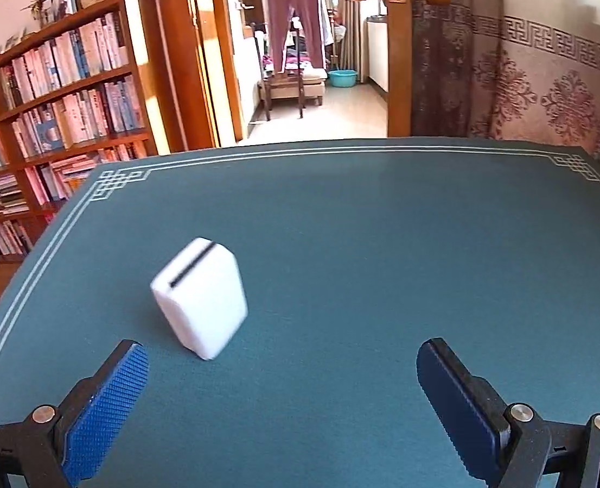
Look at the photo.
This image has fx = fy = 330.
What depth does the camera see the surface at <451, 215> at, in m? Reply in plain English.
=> The camera is 0.287 metres from the surface at <451, 215>.
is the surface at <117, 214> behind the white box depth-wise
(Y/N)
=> Y
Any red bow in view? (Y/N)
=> N
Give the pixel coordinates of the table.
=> <336, 244>
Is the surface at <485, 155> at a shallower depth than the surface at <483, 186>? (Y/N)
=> N
